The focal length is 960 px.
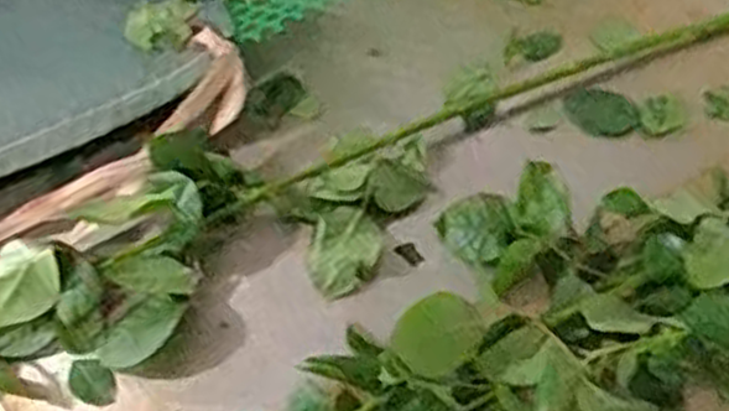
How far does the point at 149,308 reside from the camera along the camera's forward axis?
0.626 m

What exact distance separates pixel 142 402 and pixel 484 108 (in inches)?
12.27

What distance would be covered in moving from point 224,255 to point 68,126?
0.136 m

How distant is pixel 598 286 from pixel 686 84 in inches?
7.18

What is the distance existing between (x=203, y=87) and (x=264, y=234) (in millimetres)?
105

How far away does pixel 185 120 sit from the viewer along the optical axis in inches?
25.86

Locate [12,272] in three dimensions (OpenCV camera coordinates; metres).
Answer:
(-0.218, 0.043, 0.619)

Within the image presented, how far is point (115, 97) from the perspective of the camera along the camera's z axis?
670 mm

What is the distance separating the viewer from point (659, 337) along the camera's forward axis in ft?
1.898

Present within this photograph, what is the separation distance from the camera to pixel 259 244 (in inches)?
25.73

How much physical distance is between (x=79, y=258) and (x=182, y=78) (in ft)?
0.462

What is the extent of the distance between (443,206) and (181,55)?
0.209 meters

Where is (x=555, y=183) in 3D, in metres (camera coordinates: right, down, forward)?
(0.123, -0.014, 0.614)

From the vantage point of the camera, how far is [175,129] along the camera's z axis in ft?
2.159

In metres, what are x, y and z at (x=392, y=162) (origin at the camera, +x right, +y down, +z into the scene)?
(0.021, -0.029, 0.671)

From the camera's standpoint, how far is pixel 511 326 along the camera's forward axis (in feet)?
1.850

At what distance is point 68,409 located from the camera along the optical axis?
2.003ft

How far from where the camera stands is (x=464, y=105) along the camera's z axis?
0.698 meters
